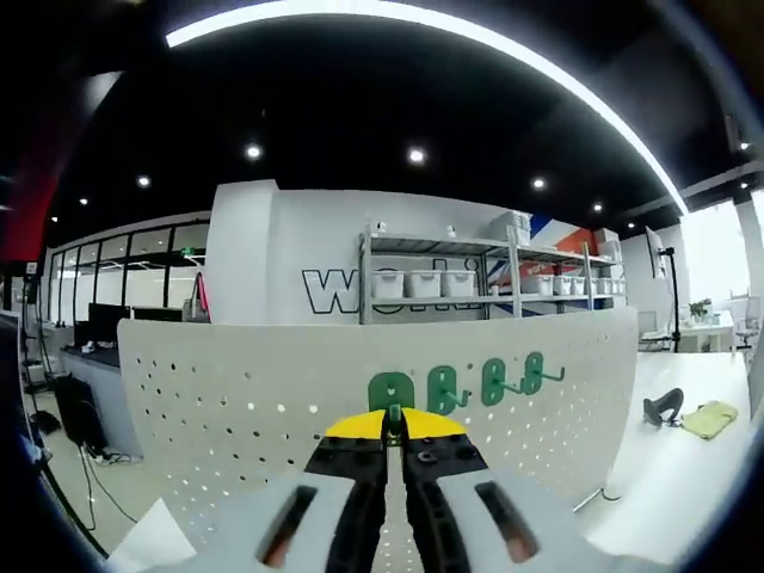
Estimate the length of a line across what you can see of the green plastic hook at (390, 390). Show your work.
Actual size ≈ 2.3 cm
Opposite edges: (368, 391), (414, 389)
Size in pixels = √((414 - 368)² + (391 - 389)²) = 46 px
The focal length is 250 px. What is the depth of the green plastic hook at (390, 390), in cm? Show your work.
Distance = focal length × actual size / size in pixels = 250 × 2.3 / 46 = 12.5 cm
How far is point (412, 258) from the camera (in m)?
2.79
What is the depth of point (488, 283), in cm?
292.7
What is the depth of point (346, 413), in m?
0.18
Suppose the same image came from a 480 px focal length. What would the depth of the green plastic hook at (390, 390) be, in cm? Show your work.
Distance = focal length × actual size / size in pixels = 480 × 2.3 / 46 = 24.0 cm
